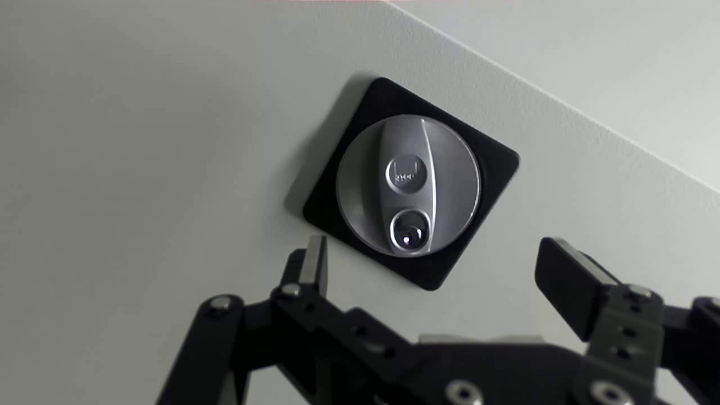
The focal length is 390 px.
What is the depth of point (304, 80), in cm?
22.4
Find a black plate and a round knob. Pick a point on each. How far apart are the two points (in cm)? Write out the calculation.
Black plate: pixel (388, 95), depth ≈ 21.8 cm
Round knob: pixel (408, 185), depth ≈ 21.4 cm
Difference in the image plane ≈ 5.2 cm
Depth difference = 21.8 − 21.4 = 0.4 cm
Straight-line distance = √(difference in the image plane² + depth difference²) = √(5.2² + 0.4²) = 5.2 cm
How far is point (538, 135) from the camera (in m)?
0.219
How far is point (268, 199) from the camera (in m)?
0.237
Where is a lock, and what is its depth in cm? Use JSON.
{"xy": [410, 232], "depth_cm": 21.3}
